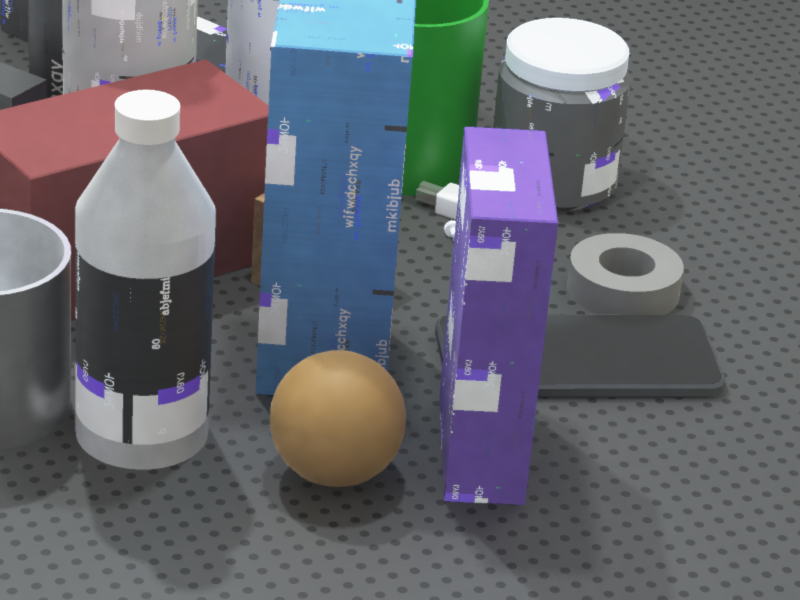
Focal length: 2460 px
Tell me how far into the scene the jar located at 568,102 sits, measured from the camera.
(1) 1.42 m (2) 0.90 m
(1)
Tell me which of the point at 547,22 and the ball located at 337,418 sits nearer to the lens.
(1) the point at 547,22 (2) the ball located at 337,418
(2)
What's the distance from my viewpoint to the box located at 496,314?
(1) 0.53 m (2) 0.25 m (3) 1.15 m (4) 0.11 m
(3)
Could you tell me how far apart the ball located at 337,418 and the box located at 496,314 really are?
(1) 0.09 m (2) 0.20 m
(1)
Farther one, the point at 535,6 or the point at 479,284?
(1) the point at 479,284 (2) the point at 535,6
(2)
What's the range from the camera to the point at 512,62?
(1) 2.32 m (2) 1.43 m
(2)
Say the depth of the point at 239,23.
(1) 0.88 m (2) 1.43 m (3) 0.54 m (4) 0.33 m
(2)
